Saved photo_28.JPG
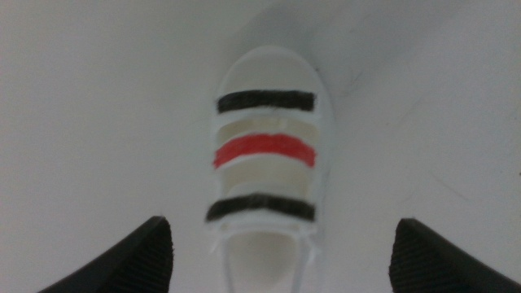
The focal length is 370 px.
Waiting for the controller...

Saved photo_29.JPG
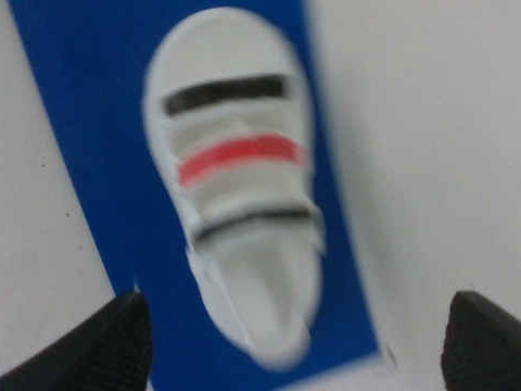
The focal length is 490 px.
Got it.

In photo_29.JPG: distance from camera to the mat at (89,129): 186 mm
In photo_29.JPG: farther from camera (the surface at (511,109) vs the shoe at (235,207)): the surface at (511,109)
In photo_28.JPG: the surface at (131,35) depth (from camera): 179 mm
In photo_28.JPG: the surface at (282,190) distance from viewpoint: 146 mm
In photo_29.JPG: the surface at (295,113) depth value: 186 mm
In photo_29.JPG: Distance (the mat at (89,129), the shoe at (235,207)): 65 mm
